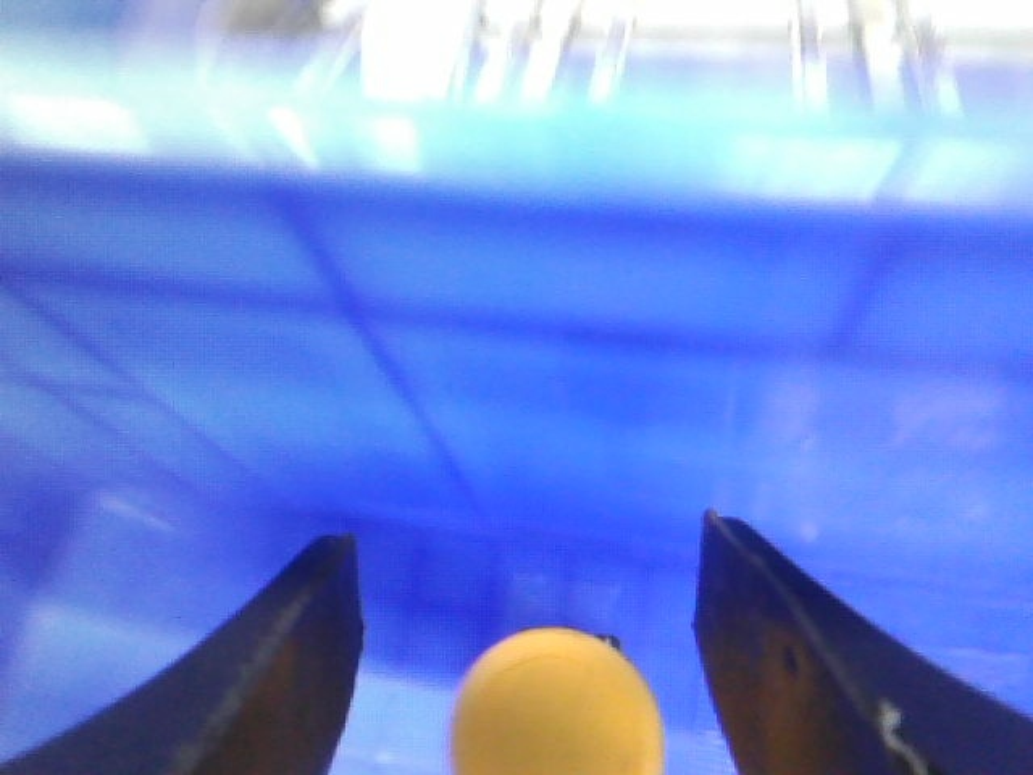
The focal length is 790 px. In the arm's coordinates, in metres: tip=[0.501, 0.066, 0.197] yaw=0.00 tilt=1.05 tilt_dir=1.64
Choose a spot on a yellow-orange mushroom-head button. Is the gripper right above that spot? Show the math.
Yellow-orange mushroom-head button: at (554, 703)
Where the gripper would land: (551, 664)
Error right in the image ≈ 0.000 m
Error up in the image ≈ -0.006 m
Image right, in the arm's axes = (cos(yaw), sin(yaw)) = (cos(0.00), sin(0.00)) = (1.000, 0.000)
Image up, in the arm's axes = (-sin(yaw), cos(yaw)) = (0.000, 1.000)
Move = error right * image right + error up * image up = 0.000 * (1.000, 0.000) + (-0.006) * (0.000, 1.000) = (0.000, -0.006) m
Target = tip + move = (0.501, 0.066) + (0.000, -0.006) = (0.501, 0.060) m
Length of the move = sqrt(0.000^2 + (-0.006)^2) = 0.006 m
Lined up (within 0.02 m)? 0.006 < 0.02, so yes
